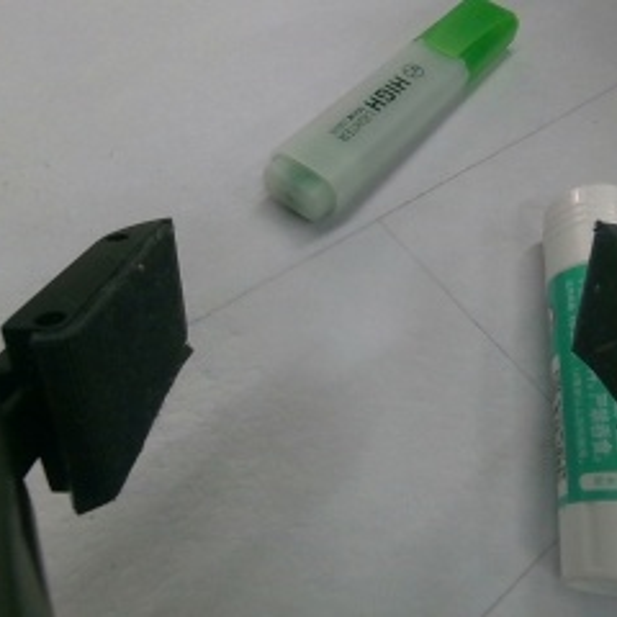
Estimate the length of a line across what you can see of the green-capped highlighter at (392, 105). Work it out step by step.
Physical span ≈ 2.3 cm
Edges: (368, 81), (420, 134)
Apparent span = √((420 - 368)² + (134 - 81)²) = 74 px
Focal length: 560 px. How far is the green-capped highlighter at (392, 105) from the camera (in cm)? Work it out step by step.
Distance from the camera = focal length · physical span / apparent span = 560 · 2.3 / 74 = 17.4 cm
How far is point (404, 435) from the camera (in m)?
0.133
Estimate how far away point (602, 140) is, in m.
0.192
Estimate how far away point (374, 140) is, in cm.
16.4
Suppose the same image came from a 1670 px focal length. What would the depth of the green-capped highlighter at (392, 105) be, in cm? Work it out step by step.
Distance from the camera = focal length · physical span / apparent span = 1670 · 2.3 / 74 = 51.9 cm
